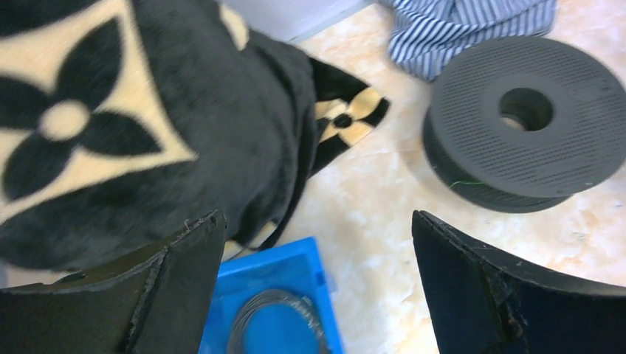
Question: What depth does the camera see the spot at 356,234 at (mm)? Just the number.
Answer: 385

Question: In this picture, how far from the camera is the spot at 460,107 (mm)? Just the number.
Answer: 352

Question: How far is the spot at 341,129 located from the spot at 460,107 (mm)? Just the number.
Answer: 150

